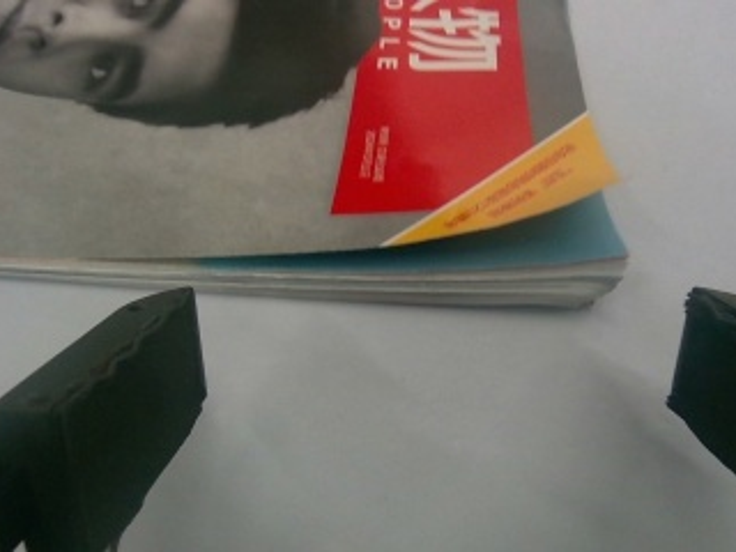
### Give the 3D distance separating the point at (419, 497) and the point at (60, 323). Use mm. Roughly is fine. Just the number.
92

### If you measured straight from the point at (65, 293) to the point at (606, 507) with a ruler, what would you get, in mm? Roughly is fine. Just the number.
131

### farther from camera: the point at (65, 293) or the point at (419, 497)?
point at (65, 293)

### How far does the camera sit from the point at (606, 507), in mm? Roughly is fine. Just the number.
96

